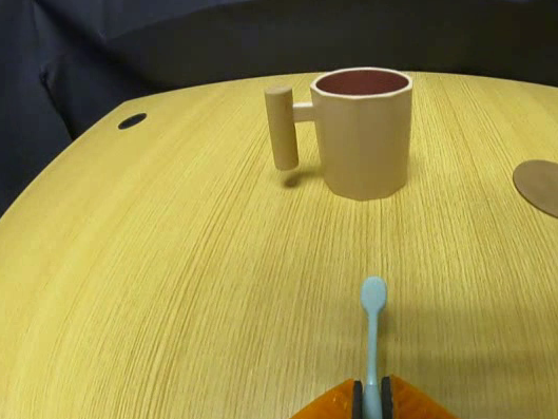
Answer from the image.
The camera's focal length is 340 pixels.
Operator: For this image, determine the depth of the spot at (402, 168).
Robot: roughly 251 mm
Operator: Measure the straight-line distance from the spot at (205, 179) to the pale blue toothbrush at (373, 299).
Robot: roughly 222 mm
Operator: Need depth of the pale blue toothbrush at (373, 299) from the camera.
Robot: roughly 169 mm
